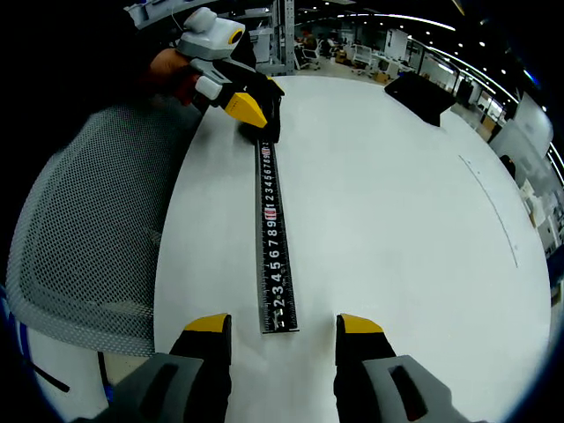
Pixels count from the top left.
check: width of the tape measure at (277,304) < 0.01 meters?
no

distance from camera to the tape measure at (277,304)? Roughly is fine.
13 centimeters

